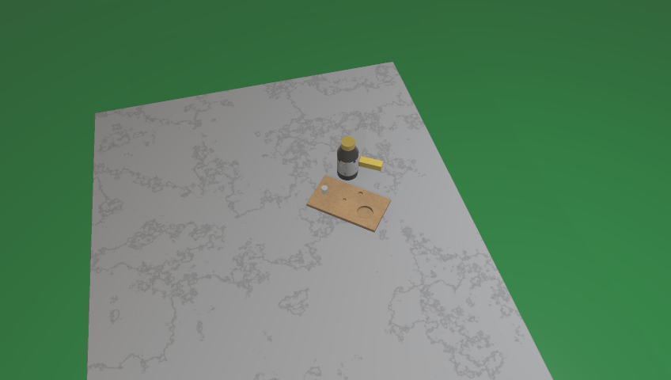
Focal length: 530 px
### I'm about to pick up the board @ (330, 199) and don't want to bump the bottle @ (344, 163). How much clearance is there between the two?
1.1 centimeters

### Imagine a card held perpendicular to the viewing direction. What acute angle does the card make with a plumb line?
52 deg

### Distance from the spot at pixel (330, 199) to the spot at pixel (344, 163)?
8.2 centimeters

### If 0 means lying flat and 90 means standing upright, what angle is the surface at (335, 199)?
0 deg

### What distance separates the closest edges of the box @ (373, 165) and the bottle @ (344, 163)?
0.7 centimeters

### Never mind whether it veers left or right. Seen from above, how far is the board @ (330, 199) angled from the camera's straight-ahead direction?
64 deg

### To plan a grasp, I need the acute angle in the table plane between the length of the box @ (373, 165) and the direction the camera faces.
72 deg

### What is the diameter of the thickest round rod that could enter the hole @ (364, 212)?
3.4 centimeters

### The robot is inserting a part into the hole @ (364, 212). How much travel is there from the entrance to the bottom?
0.7 centimeters

